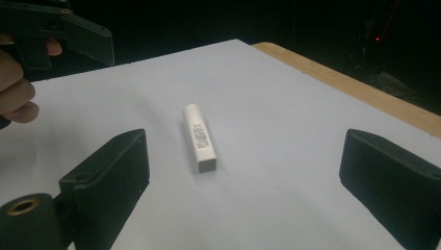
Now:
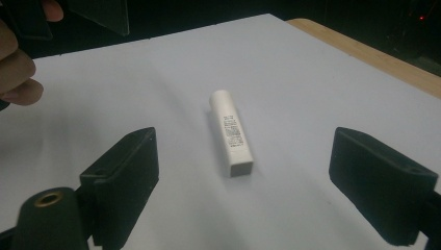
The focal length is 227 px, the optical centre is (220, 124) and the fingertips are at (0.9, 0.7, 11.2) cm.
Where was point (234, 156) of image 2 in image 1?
[201, 155]
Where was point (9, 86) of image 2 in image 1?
[13, 107]
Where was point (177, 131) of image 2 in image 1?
[154, 140]
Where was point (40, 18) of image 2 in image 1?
[43, 53]
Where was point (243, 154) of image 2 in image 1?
[209, 153]
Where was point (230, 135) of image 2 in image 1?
[198, 139]
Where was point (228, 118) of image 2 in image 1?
[197, 126]
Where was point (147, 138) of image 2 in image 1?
[135, 140]
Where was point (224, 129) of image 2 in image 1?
[193, 135]
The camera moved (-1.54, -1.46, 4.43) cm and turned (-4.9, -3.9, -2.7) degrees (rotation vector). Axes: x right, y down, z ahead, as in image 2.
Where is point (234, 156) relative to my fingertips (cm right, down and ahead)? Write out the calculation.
In image 1: (201, 155)
Lens distortion: small
Corrected for the turn = (201, 155) rotated by (4.9, 3.9, 2.7) degrees = (216, 135)
Shift in y = 135 - 156 = -21 px
Pixels from centre = 135 - 124 = 11 px
Depth = (focal length × move down - pixels from centre × move ahead) / shift = (227 × (-1.46) - 11 × 4.43) / (-21) = (-331.42 - 48.73) / (-21) = -380.15 / (-21) = 18.1 cm
Right of the camera = (x - centre x) × depth / focal length = (234 - 220) × 18.1 / 227 = 1.1 cm
Down from the camera = (y - centre y) × depth / focal length = (156 - 124) × 18.1 / 227 = 2.6 cm
From the fingertips = (right, down, depth) - fingertips = (1.1, 2.6, 18.1) - (0.9, 0.7, 11.2) = (0.2, 1.9, 6.9) cm
Is that point where the fingertips would close? no
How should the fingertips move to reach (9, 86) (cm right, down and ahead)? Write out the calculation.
In image 1: (13, 107)
Lens distortion: small
Corrected for the turn = (13, 107) rotated by (4.9, 3.9, 2.7) degrees = (39, 80)
Shift in x = 39 - 9 = 30 px
Pixels from centre = 39 - 220 = -181 px
Depth = (focal length × move right - pixels from centre × move ahead) / shift = (227 × (-1.54) - (-181) × 4.43) / 30 = (-349.58 - (-801.83)) / 30 = 452.25 / 30 = 15.1 cm
Right of the camera ≈ -14.2 cm
Down from the camera ≈ -2.5 cm
From the fingertips = (right, down, depth) - fingertips = (-14.2, -2.5, 15.1) - (0.9, 0.7, 11.2) = (-15.1, -3.2, 3.9) cm
Is that point where the fingertips would close? no
